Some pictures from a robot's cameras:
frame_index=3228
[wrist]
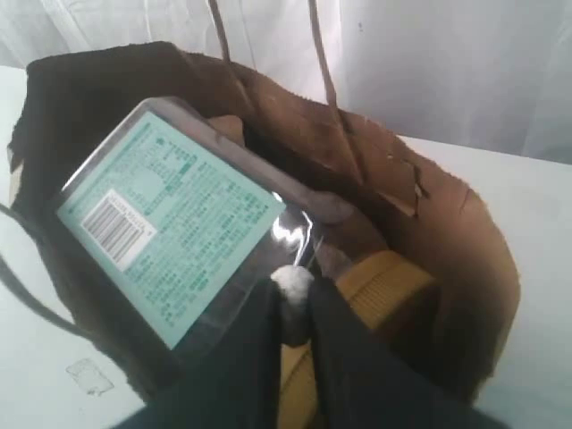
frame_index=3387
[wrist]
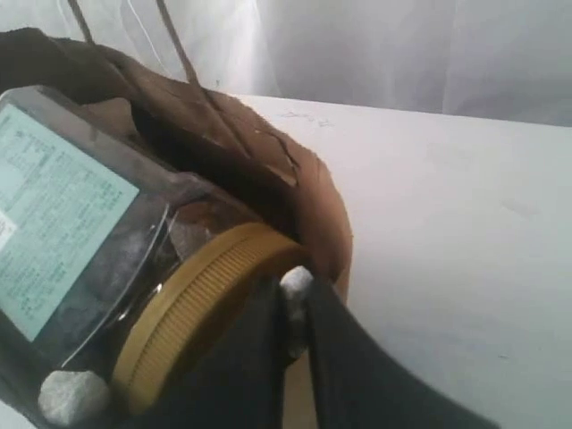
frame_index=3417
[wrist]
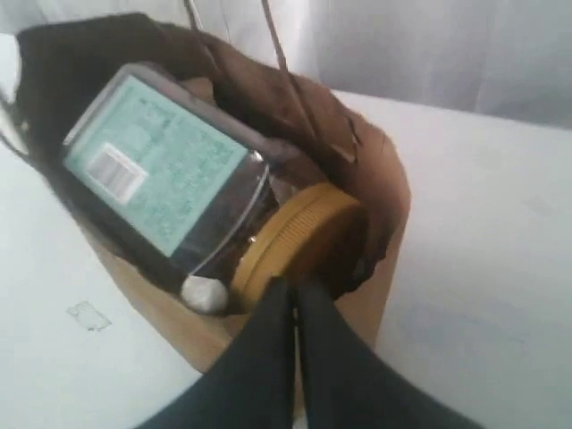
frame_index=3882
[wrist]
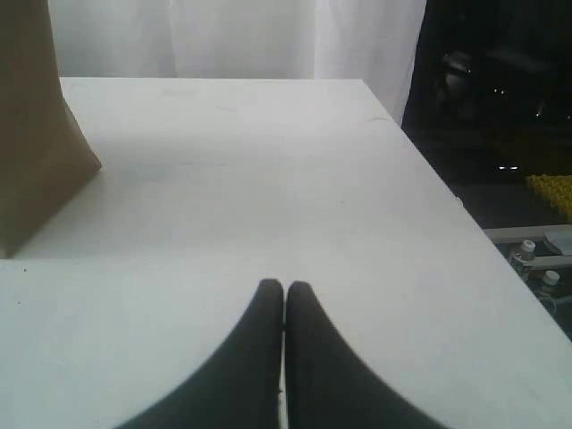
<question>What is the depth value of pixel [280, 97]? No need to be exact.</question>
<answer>67 centimetres</answer>
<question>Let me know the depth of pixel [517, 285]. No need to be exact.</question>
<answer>35 centimetres</answer>
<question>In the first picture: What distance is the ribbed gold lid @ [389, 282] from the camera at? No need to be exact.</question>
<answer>16 centimetres</answer>
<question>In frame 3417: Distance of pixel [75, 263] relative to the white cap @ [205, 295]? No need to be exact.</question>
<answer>37 centimetres</answer>
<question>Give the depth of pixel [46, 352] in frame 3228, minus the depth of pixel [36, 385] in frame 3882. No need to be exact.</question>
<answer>15 centimetres</answer>
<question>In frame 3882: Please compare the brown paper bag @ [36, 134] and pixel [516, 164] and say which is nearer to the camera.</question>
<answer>The brown paper bag @ [36, 134]</answer>
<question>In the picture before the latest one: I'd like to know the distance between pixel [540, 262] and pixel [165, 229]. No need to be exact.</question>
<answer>41 centimetres</answer>
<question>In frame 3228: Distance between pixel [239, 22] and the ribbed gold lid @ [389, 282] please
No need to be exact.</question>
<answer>61 centimetres</answer>
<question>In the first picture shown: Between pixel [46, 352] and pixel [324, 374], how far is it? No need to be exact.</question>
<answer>43 centimetres</answer>
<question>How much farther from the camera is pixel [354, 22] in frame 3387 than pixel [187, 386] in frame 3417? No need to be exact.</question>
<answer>50 centimetres</answer>
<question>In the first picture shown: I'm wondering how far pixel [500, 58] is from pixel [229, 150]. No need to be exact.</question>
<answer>44 centimetres</answer>
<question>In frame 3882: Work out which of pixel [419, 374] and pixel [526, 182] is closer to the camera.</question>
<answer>Pixel [419, 374]</answer>
